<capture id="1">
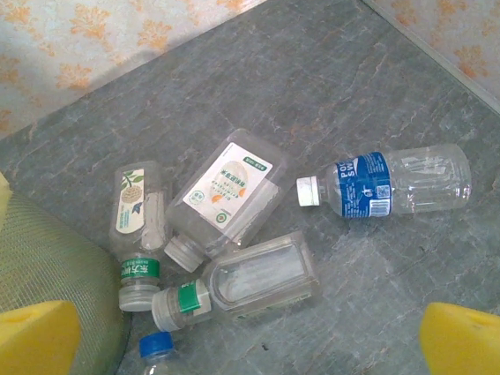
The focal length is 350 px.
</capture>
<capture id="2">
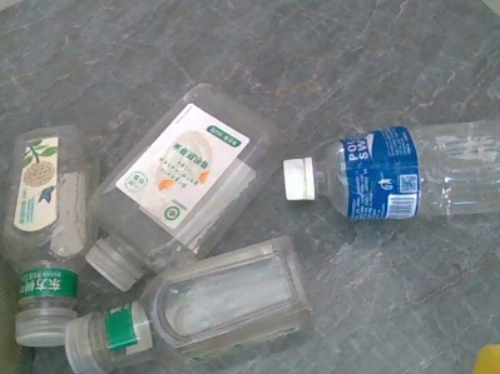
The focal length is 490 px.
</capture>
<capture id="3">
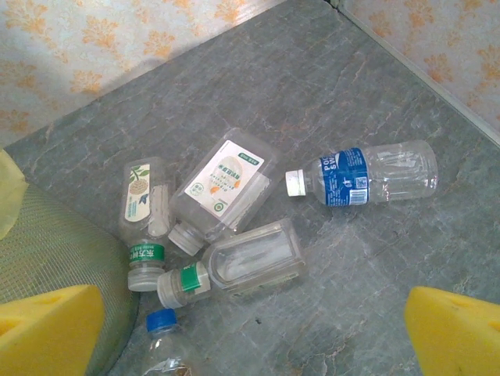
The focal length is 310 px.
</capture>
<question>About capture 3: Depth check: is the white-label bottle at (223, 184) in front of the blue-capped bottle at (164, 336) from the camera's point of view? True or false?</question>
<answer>false</answer>
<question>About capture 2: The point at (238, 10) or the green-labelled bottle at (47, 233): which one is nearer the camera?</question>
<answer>the green-labelled bottle at (47, 233)</answer>
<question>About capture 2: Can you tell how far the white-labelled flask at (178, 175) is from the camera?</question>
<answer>approximately 353mm</answer>
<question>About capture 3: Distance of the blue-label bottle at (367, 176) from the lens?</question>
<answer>approximately 326mm</answer>
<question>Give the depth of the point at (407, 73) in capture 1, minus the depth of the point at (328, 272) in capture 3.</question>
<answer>106mm</answer>
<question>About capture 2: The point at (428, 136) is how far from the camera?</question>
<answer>approximately 340mm</answer>
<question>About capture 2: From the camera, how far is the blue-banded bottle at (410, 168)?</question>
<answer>approximately 327mm</answer>
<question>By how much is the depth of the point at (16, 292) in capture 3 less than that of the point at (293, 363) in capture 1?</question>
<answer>106mm</answer>
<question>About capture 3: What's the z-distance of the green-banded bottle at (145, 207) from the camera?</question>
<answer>approximately 364mm</answer>
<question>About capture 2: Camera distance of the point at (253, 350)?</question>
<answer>approximately 344mm</answer>
